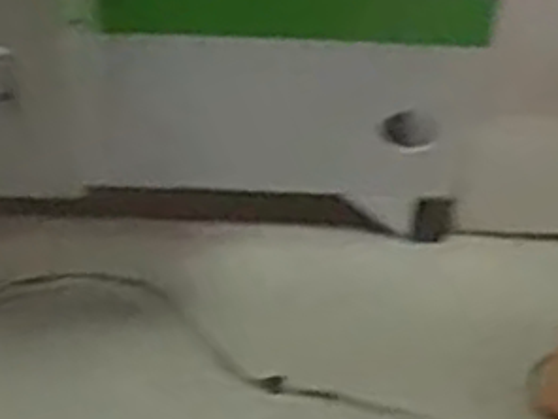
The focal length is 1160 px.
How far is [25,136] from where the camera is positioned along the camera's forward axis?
3.977 ft

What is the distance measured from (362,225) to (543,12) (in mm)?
437

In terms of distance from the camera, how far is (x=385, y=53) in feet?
4.495

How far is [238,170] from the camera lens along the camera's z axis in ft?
5.093

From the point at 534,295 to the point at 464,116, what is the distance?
27.6 centimetres

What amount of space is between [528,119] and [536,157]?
0.068 metres

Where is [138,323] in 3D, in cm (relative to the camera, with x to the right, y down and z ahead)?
(-18.6, 15.0, 154.8)

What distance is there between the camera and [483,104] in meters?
1.453

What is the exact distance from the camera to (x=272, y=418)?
1490 mm

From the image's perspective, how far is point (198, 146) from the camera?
4.936 ft

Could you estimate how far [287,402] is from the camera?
1506 mm

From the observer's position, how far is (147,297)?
1560 mm

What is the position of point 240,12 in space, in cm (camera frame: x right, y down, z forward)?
(-4.5, -22.7, 132.9)

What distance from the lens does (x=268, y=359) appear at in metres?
1.531

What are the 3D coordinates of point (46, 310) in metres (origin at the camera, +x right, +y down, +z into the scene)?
(-0.309, 0.133, 1.552)
